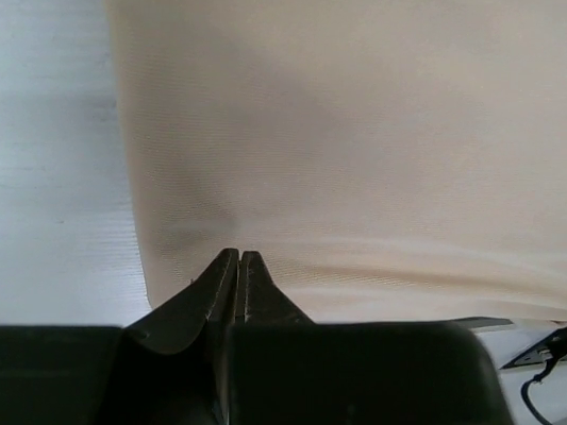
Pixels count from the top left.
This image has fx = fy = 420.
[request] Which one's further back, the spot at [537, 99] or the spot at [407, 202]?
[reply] spot at [407, 202]
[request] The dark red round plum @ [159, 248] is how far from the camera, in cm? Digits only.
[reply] No dark red round plum in view
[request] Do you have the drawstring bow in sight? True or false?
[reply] False
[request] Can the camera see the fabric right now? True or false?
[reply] True
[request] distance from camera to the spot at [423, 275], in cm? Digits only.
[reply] 25.2
